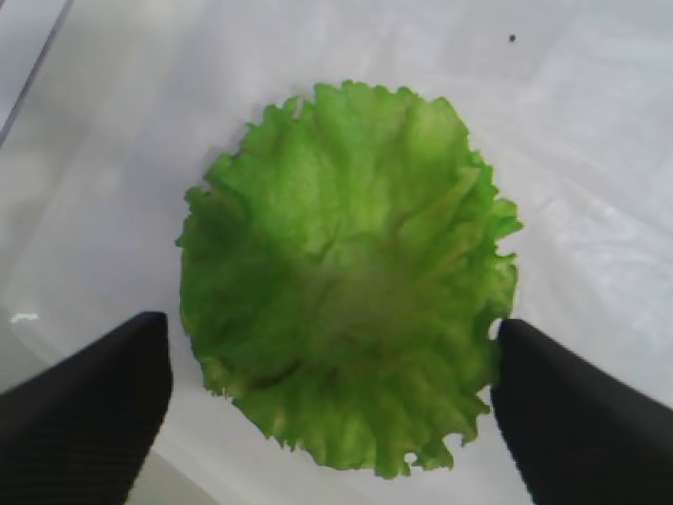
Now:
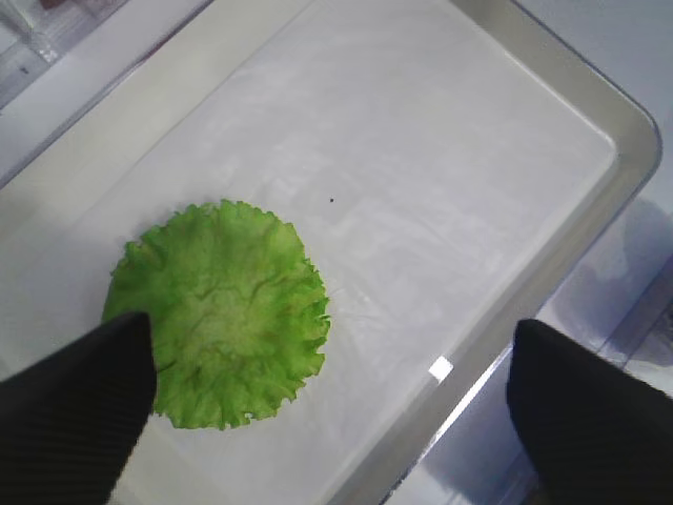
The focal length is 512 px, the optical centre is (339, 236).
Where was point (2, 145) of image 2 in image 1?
[8, 78]
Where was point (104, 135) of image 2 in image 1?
[120, 22]
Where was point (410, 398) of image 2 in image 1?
out of view
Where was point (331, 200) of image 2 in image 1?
[512, 38]
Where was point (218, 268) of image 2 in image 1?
[333, 207]
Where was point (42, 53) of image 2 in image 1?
out of view
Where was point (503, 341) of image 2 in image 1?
out of view
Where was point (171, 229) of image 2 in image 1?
[248, 156]
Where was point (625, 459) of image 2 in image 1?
on the gripper
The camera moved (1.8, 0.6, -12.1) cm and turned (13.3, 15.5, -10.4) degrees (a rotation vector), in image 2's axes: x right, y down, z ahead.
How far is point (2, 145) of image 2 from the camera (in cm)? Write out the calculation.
Same point in image 1: (8, 78)
Lens distortion: small
Without the rotation = (8, 78) rotated by (-13.3, -15.5, 10.4) degrees = (-169, 100)
Disparity in x = -169 - 2 = -171 px
Pixels from centre = -169 - 339 = -508 px
Depth = (focal length × move right - pixels from centre × move ahead) / disparity = (512 × 1.8 - (-508) × (-12.1)) / (-171) = (921.6 - 6146.8) / (-171) = -5225.2 / (-171) = 30.6 cm
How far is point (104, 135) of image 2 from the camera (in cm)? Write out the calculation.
Same point in image 1: (120, 22)
Lens distortion: small
Without the rotation = (120, 22) rotated by (-13.3, -15.5, 10.4) degrees = (-4, 79)
Disparity in x = -4 - 104 = -108 px
Pixels from centre = -4 - 339 = -343 px
Depth = (focal length × move right - pixels from centre × move ahead) / disparity = (512 × 1.8 - (-343) × (-12.1)) / (-108) = (921.6 - 4150.3) / (-108) = -3228.7 / (-108) = 29.9 cm
